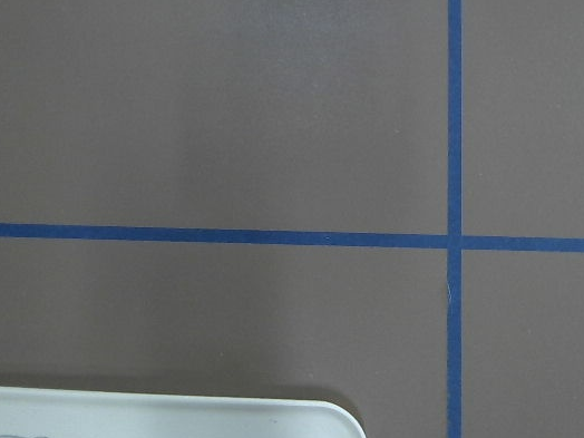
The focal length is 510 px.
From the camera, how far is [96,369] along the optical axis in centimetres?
37.5

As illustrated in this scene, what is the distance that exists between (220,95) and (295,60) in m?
0.063

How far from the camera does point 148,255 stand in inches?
14.98

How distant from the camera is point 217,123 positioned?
0.387m

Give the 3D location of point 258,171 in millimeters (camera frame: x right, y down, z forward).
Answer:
(-25, -36, 384)

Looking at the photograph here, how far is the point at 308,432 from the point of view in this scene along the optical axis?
1.206ft

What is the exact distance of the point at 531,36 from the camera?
390 mm

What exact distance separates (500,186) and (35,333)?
1.179ft

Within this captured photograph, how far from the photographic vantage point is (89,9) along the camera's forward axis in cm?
39.3

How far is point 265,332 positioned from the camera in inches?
14.82

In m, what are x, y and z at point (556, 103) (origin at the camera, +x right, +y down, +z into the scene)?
(0.201, -0.088, 0.386)

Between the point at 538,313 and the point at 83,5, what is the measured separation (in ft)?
1.361

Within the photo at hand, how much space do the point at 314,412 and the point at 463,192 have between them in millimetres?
194

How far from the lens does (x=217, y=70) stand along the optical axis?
0.390 metres

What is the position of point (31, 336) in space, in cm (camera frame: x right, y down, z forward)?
(-18.9, 8.5, 37.7)

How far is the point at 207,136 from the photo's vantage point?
1.267ft

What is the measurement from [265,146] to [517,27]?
0.214m

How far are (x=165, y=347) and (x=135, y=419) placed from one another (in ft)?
0.176
